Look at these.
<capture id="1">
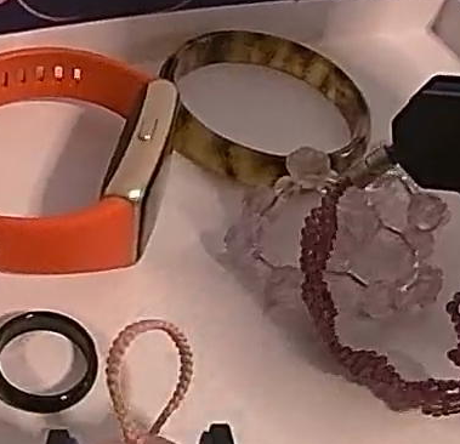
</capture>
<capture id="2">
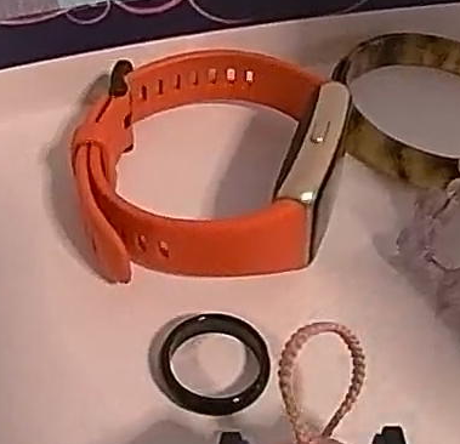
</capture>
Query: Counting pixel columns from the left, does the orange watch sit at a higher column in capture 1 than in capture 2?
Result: no
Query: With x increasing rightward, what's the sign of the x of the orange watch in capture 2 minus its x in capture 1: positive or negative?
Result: positive
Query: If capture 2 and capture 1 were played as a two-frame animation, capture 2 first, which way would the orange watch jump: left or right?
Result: left
